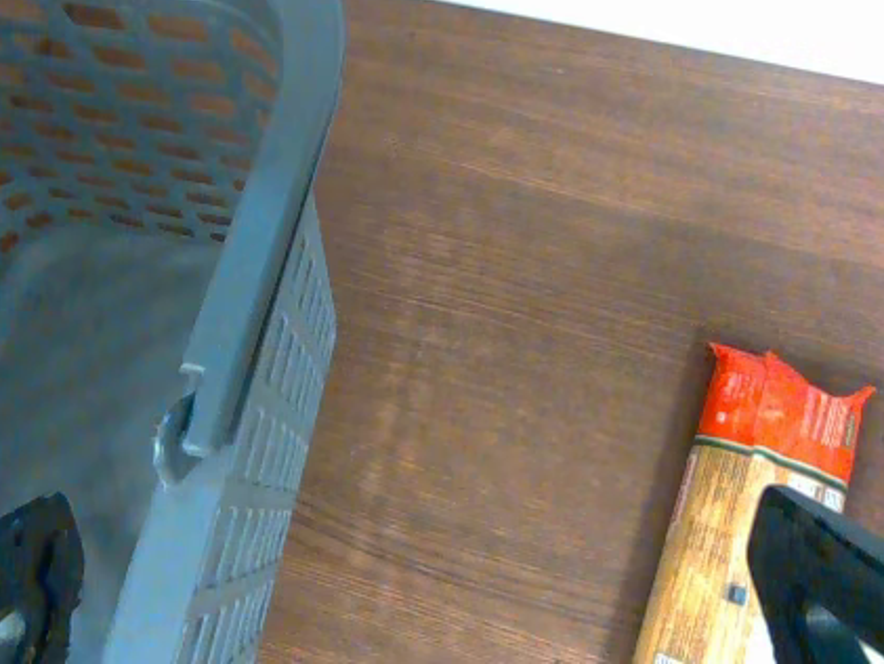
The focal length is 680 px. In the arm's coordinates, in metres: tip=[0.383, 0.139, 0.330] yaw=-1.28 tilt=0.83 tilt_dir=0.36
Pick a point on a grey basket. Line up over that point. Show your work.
Grey basket: pixel (32, 72)
Spot straight below the gripper: (458, 549)
Gap right in the image: about -0.188 m
Gap up in the image: about 0.199 m
Image right, in the arm's axes = (cos(yaw), sin(yaw)) = (cos(-1.28), sin(-1.28)) = (0.287, -0.958)
Image up, in the arm's axes = (-sin(yaw), cos(yaw)) = (0.958, 0.287)
Move = gap right * image right + gap up * image up = -0.188 * (0.287, -0.958) + 0.199 * (0.958, 0.287) = (0.137, 0.237) m
Target = tip + move = (0.383, 0.139) + (0.137, 0.237) = (0.520, 0.376) m
Length of the move = sqrt(0.137^2 + 0.237^2) = 0.274 m
Lined up to begin with (within 0.02 m)? 0.274 >= 0.02, so no
